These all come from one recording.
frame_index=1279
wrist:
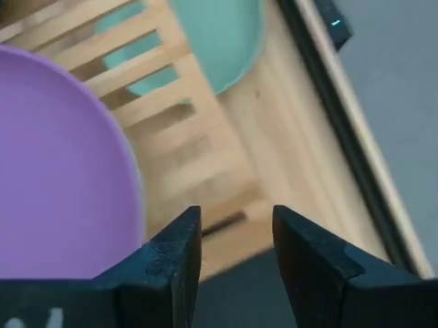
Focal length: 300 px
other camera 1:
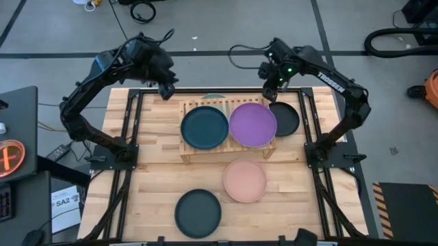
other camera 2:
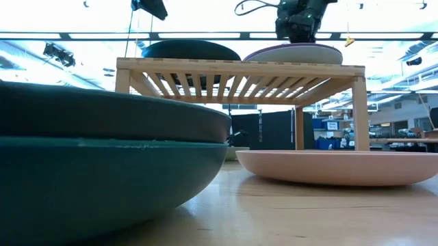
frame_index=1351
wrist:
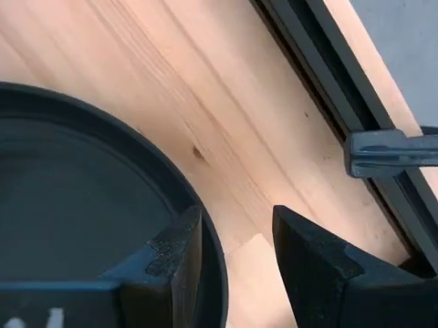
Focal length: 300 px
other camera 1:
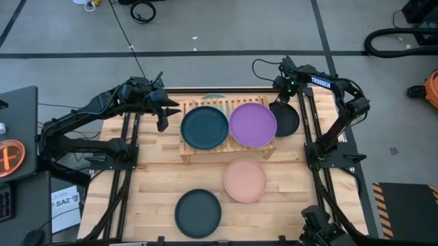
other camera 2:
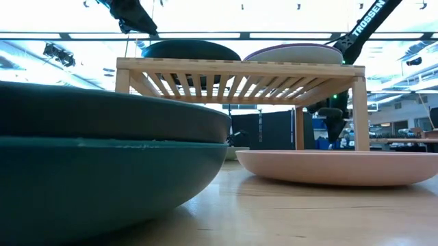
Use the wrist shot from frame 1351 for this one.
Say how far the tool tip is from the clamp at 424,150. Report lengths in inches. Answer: 3.5 inches.
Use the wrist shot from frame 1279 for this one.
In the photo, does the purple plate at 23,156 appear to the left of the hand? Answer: Yes.
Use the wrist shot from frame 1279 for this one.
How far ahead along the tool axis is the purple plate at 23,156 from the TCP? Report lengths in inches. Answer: 3.1 inches.
